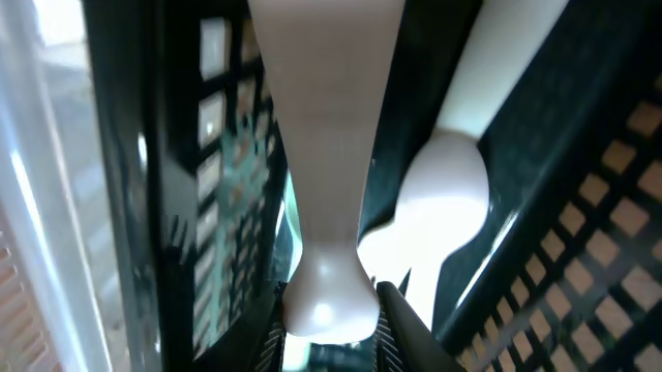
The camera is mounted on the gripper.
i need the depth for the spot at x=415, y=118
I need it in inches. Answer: 4.6 in
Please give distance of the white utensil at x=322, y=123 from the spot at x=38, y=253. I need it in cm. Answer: 19.8 cm
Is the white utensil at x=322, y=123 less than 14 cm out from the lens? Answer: yes
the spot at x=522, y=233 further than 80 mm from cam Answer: yes
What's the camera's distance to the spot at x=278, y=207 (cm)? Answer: 14.0 cm
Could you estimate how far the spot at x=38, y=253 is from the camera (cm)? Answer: 18.0 cm
